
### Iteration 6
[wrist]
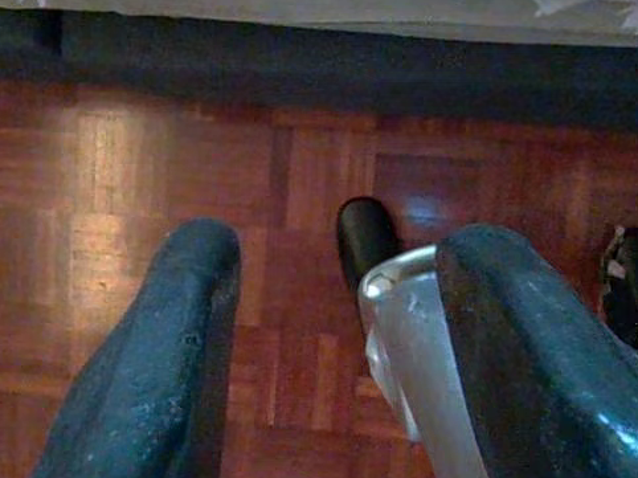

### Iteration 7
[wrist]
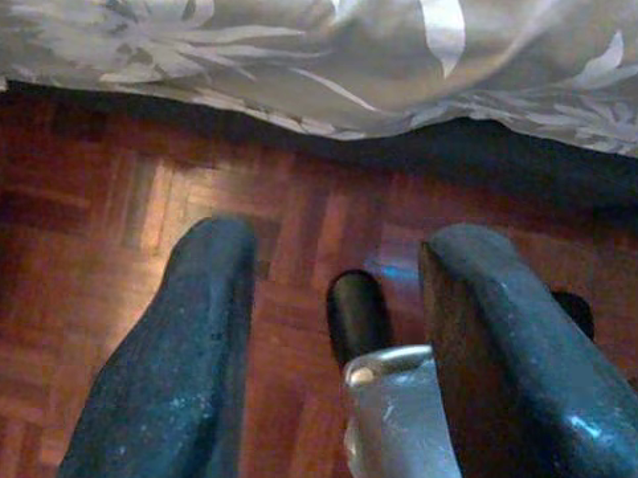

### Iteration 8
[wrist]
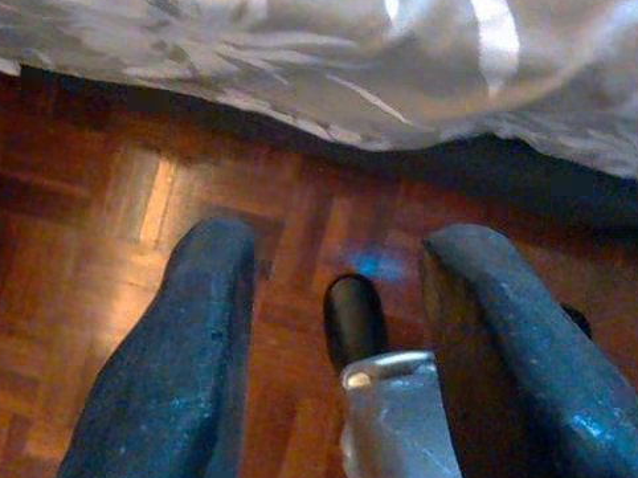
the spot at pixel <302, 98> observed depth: 35.0 cm
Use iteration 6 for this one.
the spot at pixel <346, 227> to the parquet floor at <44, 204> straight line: 40.5 cm
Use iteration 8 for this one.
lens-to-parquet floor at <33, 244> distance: 68.6 cm
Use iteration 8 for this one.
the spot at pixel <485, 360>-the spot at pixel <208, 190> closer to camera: the spot at pixel <485, 360>
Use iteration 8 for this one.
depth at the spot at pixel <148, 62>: 35.3 cm
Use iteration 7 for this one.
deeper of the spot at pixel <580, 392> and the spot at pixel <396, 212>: the spot at pixel <396, 212>
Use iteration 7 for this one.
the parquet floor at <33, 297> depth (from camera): 69.9 cm
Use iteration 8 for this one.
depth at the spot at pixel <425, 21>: 25.9 cm
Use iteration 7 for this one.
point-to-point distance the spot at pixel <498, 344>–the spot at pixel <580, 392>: 1.1 cm
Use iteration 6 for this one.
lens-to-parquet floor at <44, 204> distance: 69.9 cm
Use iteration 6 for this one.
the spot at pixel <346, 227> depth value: 67.4 cm
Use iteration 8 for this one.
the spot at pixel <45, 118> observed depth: 68.2 cm
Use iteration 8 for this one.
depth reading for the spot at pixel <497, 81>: 27.4 cm
